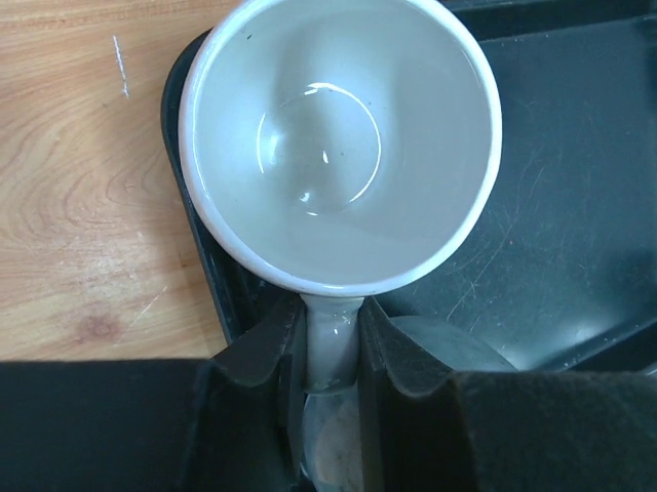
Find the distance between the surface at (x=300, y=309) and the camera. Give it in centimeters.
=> Approximately 12.1 centimeters
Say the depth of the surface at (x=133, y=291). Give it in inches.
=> Approximately 6.5 inches
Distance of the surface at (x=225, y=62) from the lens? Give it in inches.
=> Approximately 3.9 inches
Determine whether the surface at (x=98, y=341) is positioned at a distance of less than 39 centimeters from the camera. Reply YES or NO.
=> YES
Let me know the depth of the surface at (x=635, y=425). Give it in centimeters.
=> Approximately 3.1 centimeters
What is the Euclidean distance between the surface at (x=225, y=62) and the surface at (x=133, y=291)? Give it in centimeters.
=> Approximately 10.8 centimeters
